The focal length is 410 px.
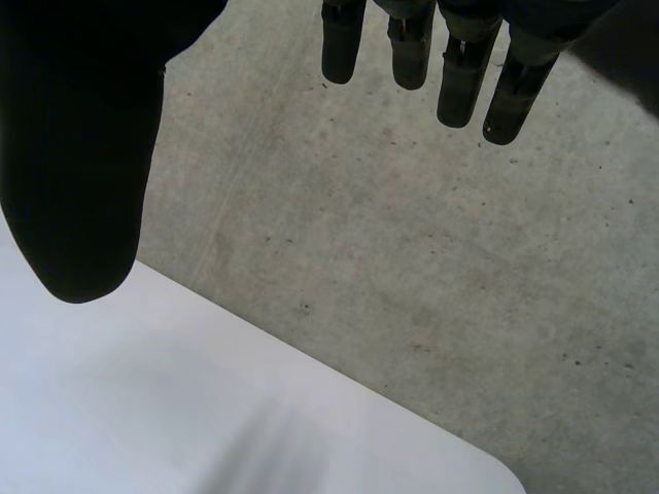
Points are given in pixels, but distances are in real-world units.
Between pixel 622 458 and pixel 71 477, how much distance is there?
774mm

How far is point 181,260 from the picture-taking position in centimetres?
74.3

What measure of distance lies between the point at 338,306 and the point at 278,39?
1.498 feet

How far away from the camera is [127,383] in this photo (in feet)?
1.524

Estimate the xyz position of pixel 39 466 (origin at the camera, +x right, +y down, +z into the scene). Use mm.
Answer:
(-241, 188, 339)

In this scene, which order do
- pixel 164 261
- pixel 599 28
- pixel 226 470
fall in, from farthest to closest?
1. pixel 164 261
2. pixel 599 28
3. pixel 226 470

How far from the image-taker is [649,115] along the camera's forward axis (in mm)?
585

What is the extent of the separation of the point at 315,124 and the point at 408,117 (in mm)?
150

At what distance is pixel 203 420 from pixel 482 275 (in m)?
0.463

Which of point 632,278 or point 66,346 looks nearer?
point 66,346

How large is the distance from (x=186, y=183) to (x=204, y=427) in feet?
1.391

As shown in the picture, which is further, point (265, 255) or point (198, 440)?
point (265, 255)

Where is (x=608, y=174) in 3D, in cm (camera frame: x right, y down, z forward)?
(42.4, -10.4, 60.4)

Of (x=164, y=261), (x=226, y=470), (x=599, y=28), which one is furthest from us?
(x=164, y=261)

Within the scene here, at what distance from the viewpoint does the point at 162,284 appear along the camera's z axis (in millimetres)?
713

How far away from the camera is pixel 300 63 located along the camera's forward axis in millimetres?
663

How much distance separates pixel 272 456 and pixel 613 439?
558mm

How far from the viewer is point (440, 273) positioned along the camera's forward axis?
666 millimetres

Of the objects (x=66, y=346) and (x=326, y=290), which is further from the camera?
(x=326, y=290)

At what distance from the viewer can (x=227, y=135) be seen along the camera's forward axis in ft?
2.293

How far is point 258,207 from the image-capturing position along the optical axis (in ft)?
2.313

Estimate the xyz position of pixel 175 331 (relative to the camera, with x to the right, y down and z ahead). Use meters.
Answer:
(-0.224, 0.131, 0.602)

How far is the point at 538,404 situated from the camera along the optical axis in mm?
664
